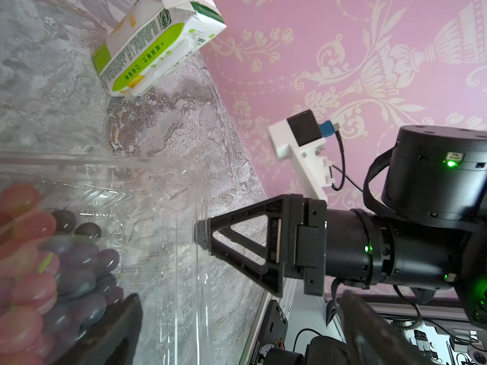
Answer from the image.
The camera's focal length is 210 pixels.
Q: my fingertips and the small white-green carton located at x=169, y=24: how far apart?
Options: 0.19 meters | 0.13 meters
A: 0.19 meters
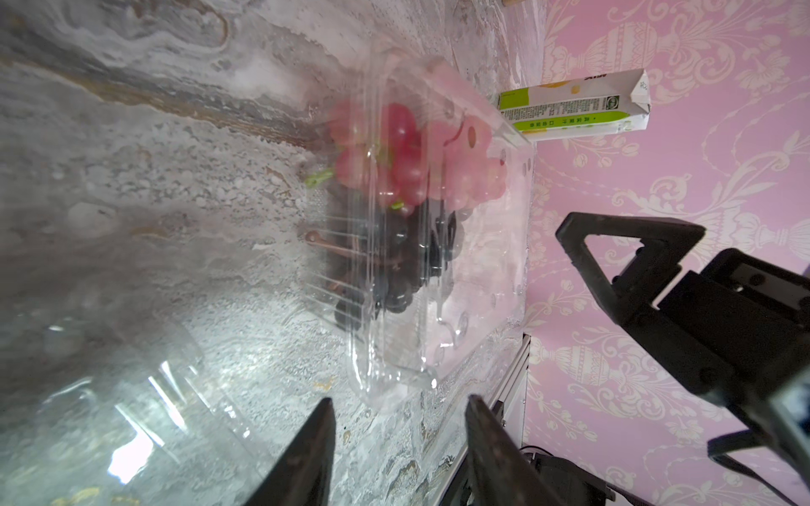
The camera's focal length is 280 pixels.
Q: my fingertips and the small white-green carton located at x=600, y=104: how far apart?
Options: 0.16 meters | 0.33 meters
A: 0.33 meters
